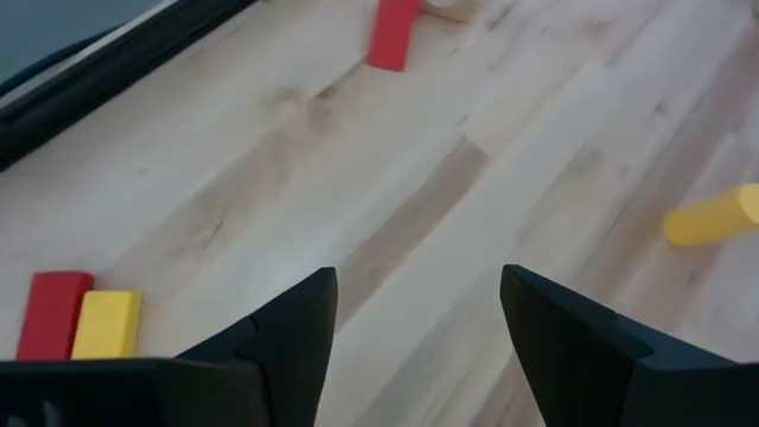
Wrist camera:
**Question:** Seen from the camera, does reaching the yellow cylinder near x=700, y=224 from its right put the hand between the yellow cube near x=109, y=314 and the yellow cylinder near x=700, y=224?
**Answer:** no

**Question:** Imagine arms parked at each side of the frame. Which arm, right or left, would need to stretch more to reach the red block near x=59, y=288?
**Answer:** right

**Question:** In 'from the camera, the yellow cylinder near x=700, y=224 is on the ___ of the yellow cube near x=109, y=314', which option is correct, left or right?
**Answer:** right

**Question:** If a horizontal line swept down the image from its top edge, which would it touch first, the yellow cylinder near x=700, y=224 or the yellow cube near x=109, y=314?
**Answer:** the yellow cylinder

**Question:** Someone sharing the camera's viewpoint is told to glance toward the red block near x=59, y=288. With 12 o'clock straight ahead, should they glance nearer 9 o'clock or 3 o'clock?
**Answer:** 9 o'clock

